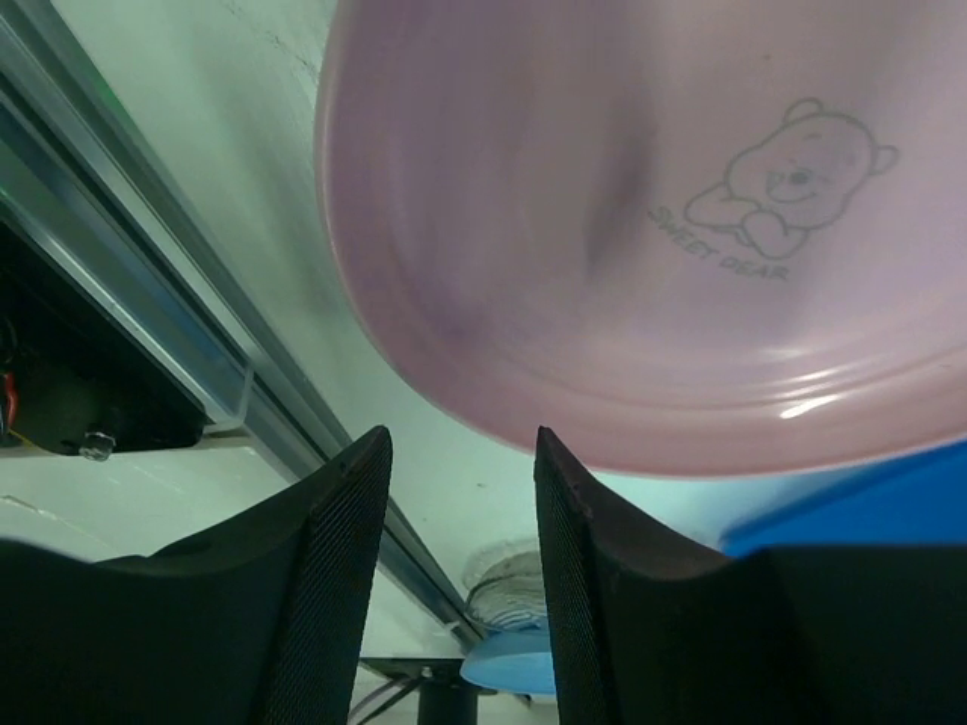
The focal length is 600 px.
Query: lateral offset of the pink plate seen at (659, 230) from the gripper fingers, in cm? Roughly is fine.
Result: For the pink plate seen at (659, 230): 5 centimetres right.
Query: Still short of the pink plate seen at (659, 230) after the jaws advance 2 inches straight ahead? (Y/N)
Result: N
